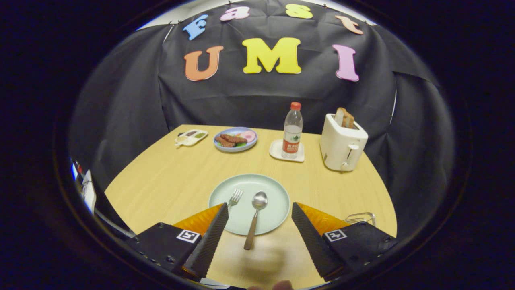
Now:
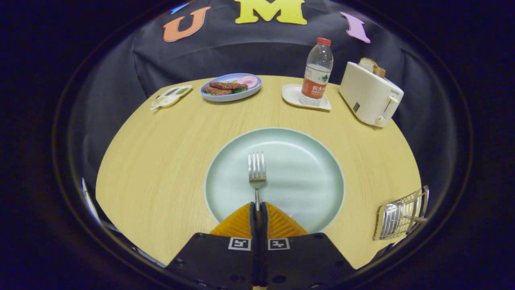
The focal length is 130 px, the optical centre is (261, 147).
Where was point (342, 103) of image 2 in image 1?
[318, 153]
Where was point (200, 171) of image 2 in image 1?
[206, 194]
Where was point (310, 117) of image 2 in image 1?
[285, 167]
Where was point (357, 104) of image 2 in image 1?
[326, 154]
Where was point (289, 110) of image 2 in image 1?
[271, 162]
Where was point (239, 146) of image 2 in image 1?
[231, 183]
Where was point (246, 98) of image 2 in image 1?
[244, 151]
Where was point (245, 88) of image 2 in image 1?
[245, 142]
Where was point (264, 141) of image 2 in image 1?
[246, 182]
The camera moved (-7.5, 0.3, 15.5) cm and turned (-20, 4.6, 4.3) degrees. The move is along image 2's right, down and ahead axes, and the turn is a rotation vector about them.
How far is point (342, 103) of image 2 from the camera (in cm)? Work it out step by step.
In image 1: (318, 153)
Lens distortion: too large to triangulate
Depth ≈ 35.5 cm
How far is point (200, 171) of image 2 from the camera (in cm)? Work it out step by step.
In image 1: (206, 194)
Lens distortion: too large to triangulate
Depth ≈ 20.8 cm
